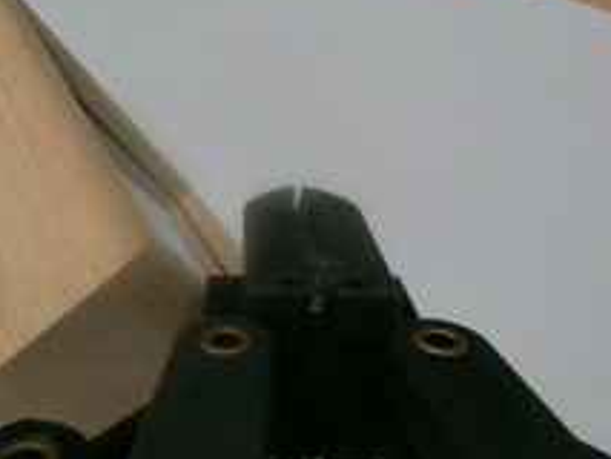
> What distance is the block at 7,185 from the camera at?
3.4 in
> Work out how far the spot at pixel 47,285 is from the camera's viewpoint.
2.9 in
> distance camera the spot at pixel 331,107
11.4 in
